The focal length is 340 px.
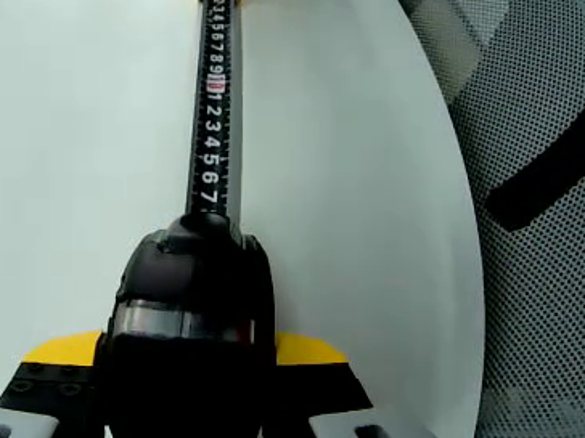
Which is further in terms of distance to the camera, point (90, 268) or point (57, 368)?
point (90, 268)

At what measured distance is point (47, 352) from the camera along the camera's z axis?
0.254ft

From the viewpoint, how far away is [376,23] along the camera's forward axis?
254mm

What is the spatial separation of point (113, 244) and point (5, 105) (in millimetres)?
140

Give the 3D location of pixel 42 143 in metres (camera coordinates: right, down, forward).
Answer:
(-0.152, -0.045, 0.164)

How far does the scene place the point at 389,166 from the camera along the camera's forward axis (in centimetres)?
21.0

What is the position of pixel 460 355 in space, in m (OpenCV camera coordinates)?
(0.113, 0.087, 0.187)

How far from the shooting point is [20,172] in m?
0.156

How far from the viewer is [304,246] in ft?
0.601

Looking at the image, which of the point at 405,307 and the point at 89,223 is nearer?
the point at 89,223

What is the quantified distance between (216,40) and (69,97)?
0.354 ft

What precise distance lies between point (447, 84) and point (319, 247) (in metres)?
0.203

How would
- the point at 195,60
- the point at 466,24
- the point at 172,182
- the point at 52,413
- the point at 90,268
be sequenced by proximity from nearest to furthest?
1. the point at 52,413
2. the point at 90,268
3. the point at 172,182
4. the point at 195,60
5. the point at 466,24

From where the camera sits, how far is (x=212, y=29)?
0.673 feet

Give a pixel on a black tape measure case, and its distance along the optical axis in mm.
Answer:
[188,334], 72 mm

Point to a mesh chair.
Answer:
(556, 158)

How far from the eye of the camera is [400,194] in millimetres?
206

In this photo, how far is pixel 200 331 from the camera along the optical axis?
7.3cm

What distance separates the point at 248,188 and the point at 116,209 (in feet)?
0.242
